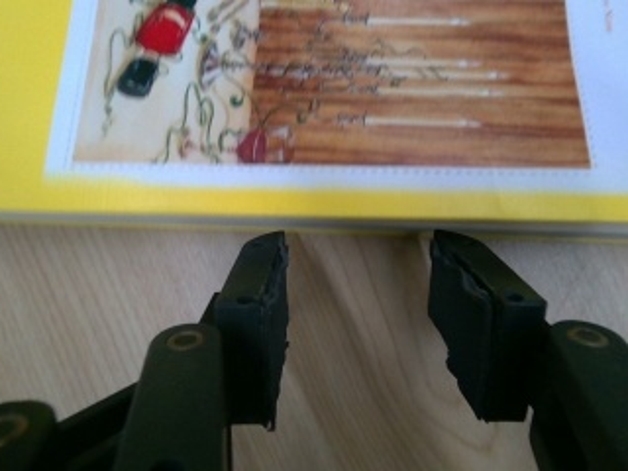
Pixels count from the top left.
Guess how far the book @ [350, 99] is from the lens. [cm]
10.7 cm.
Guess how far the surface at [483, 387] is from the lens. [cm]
6.9 cm.
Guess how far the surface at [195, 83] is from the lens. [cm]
11.0 cm.
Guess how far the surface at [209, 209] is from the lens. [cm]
10.5 cm.
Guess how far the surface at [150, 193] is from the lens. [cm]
10.6 cm.
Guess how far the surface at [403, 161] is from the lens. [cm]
10.4 cm.
